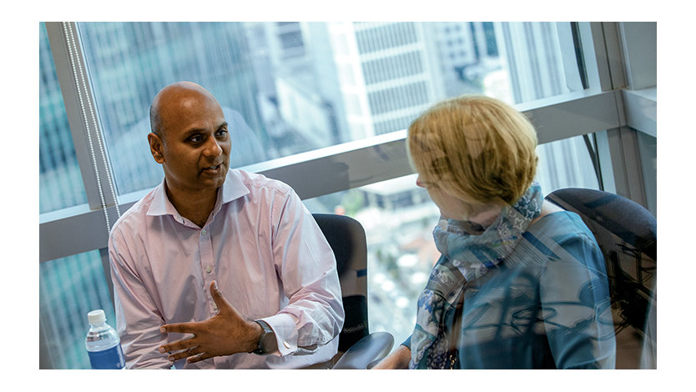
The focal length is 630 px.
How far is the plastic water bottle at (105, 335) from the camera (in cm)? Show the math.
Edges: (95, 309), (108, 369)
Physical span ≈ 16.3 cm
Span in pixels = √((108 − 95)² + (369 − 309)²) = 61 px
Distance from the camera = focal length × physical span / span in pixels = 630 × 16.3 / 61 = 168.3 cm
